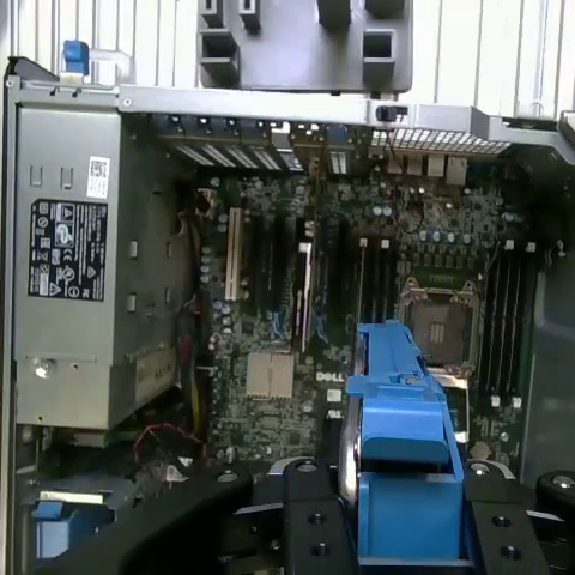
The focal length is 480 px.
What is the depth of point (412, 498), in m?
0.104
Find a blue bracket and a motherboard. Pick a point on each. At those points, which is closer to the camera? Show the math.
Blue bracket: at (410, 508), depth ≈ 10.3 cm
Motherboard: at (308, 258), depth ≈ 39.0 cm
Depths: 10.3 < 39.0
Closer to the camera: blue bracket
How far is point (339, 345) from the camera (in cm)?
46.2
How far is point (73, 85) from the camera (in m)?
0.297
